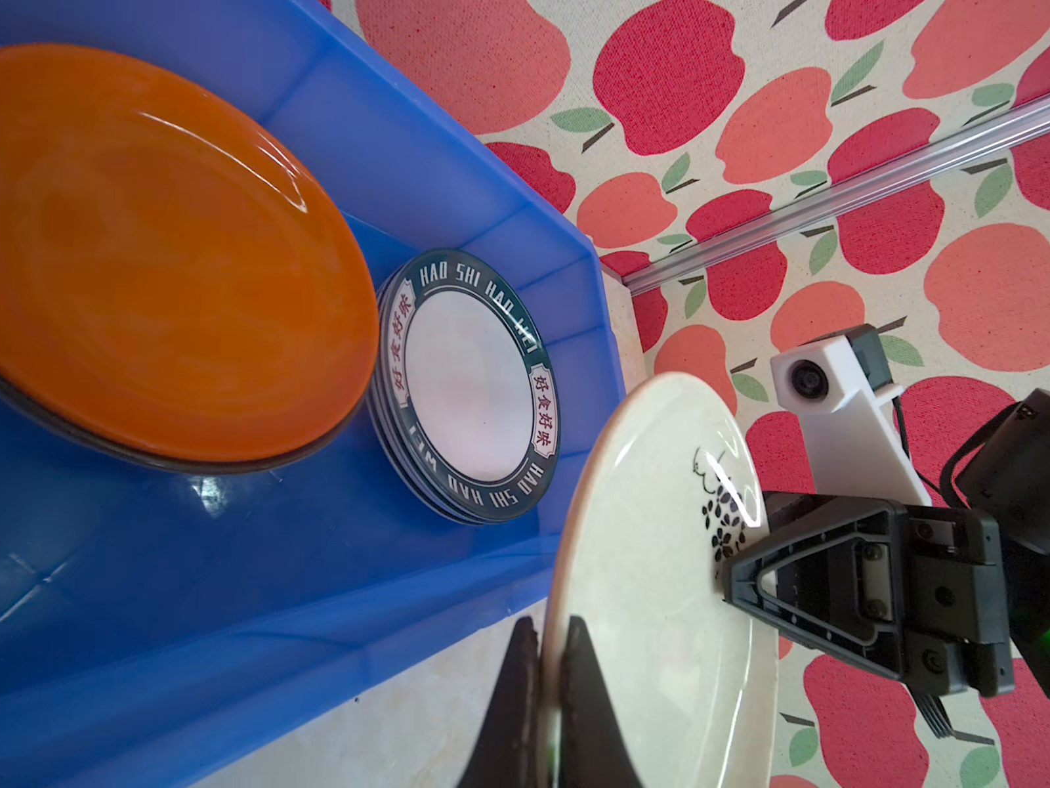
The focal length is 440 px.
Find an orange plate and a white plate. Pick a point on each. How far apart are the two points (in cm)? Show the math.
Orange plate: pixel (147, 274), depth ≈ 16.7 cm
White plate: pixel (686, 655), depth ≈ 14.9 cm
Offset in the image plane ≈ 23.5 cm
Depth offset = 16.7 - 14.9 = 1.8 cm
Distance = √(offset in the image plane² + depth offset²) = √(23.5² + 1.8²) = 23.6 cm
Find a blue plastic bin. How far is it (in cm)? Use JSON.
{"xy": [157, 616], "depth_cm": 16.6}
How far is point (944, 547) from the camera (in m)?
0.18
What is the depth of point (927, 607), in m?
0.18
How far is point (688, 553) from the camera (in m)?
0.15
